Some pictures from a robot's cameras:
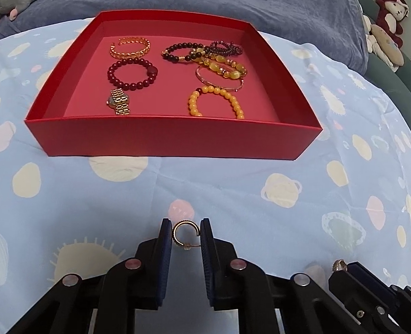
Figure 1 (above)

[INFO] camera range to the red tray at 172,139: 15.2 centimeters
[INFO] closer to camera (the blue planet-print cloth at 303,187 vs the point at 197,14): The blue planet-print cloth at 303,187
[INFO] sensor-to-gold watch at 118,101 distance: 18.3 centimeters
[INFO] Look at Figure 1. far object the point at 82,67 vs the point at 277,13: The point at 277,13
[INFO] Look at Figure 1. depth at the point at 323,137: 23.2 centimeters
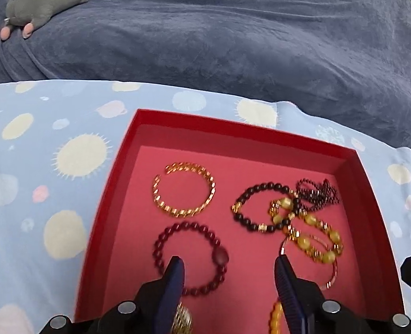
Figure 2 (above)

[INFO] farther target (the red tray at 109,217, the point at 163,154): The point at 163,154
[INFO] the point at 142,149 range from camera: 25.3 centimeters
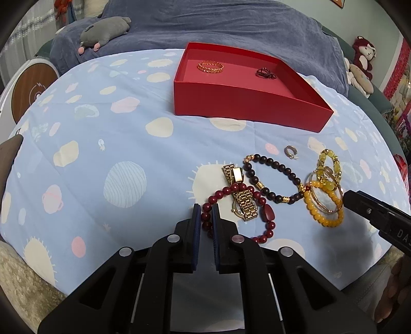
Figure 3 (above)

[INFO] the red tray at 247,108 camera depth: 18.5 centimeters
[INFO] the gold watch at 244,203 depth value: 13.3 centimeters
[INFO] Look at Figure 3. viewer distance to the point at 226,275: 10.1 centimeters
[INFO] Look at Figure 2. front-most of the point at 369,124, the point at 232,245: The point at 232,245
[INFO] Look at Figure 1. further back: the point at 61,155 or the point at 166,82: The point at 166,82
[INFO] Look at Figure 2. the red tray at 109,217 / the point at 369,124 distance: 90.7 centimeters
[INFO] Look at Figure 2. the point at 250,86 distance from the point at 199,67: 16.4 centimeters
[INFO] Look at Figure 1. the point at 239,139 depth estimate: 15.9 centimeters
